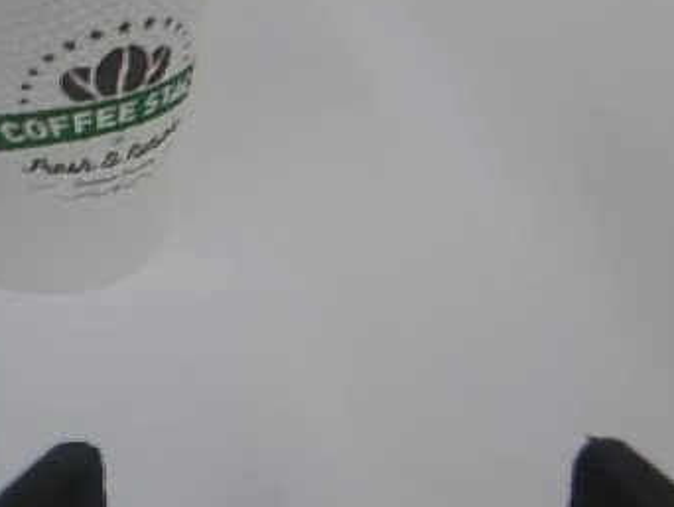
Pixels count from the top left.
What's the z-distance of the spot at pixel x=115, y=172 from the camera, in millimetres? The depth is 228 millimetres.
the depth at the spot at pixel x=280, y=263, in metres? That's 0.275 metres.
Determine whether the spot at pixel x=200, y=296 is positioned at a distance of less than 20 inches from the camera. Yes.
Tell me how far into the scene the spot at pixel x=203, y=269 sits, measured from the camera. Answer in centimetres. Close to 26.9 centimetres.
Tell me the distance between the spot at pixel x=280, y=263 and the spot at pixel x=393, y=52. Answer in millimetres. My estimate is 121 millimetres.
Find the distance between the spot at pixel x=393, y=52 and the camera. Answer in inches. 14.2 inches or so.
